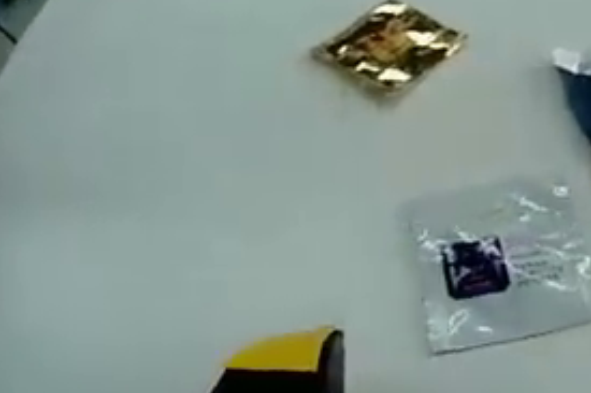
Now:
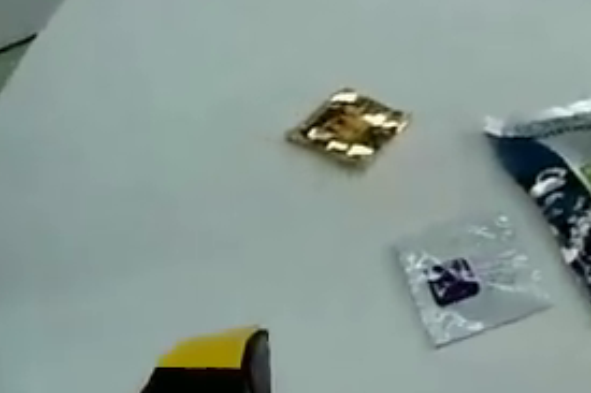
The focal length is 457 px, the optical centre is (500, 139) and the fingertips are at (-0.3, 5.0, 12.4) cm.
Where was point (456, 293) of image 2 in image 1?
[477, 284]
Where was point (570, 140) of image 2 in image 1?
out of view
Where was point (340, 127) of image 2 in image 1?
[375, 45]
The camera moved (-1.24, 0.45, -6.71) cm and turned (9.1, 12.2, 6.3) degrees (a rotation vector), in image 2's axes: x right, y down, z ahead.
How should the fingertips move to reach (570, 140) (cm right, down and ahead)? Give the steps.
Same point in image 1: out of view, so can't triangulate
Depth ~ 31.4 cm
Right of the camera = (x - centre x) * depth / focal length = (570 - 500) * 31.4 / 457 = 4.8 cm
Down from the camera = (y - centre y) * depth / focal length = (140 - 139) * 31.4 / 457 = 0.1 cm
Offset = (right, down, depth) - fingertips = (4.8, 0.1, 31.4) - (-0.3, 5.0, 12.4) = (5.1, -4.9, 19.0) cm
Between the fingers? no
